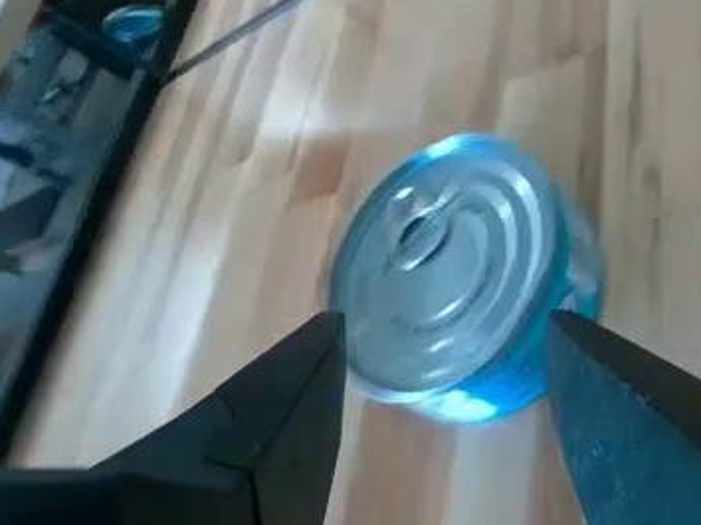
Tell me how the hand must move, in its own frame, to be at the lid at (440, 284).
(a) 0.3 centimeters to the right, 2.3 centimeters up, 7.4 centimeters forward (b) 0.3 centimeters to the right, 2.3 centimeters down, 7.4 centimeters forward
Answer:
b
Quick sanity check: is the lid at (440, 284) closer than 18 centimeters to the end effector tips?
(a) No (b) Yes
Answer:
b
